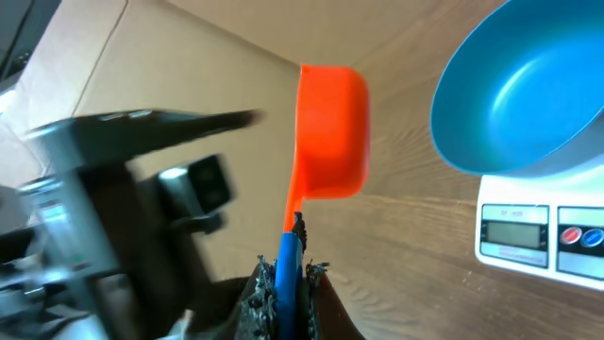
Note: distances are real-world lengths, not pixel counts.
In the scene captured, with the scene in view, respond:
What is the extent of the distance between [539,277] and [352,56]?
2.195 ft

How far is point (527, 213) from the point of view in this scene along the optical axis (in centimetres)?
28.9

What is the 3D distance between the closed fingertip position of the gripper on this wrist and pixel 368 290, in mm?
457

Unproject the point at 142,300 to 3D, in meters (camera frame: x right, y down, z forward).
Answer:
(-0.085, 0.072, 0.166)

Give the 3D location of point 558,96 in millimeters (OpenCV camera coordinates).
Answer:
(235, -65, 276)

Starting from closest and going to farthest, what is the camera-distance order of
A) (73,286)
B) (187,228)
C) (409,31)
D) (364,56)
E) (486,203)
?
(73,286) → (187,228) → (486,203) → (409,31) → (364,56)

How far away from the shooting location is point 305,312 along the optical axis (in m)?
0.069

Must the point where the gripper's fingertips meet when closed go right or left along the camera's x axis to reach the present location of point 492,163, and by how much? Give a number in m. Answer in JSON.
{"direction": "right", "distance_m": 0.189}

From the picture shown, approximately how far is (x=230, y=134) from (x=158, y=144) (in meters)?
0.871

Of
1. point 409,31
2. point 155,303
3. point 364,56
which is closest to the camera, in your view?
point 155,303

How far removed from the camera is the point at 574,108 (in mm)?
262

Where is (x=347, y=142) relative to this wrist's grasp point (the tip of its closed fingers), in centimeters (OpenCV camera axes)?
(1.7, -4.4, 1.4)

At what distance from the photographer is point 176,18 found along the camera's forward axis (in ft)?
3.000

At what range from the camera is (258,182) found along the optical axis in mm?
1021

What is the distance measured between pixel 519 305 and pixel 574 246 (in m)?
0.079

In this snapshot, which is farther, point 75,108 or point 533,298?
point 75,108

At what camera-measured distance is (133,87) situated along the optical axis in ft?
2.929

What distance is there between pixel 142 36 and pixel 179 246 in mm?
907

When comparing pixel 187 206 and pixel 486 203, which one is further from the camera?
pixel 486 203

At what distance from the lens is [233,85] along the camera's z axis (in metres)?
0.982

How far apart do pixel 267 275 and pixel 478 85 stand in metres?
0.346

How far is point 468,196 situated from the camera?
1.247ft

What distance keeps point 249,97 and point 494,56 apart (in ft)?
2.572

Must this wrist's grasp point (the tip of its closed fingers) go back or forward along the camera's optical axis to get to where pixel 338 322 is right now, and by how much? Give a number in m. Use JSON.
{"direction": "back", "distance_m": 0.036}

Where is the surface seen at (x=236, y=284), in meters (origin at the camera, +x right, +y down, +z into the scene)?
(-0.040, 0.075, 0.197)

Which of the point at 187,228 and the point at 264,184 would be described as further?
the point at 264,184

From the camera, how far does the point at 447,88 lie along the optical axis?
33.4 cm
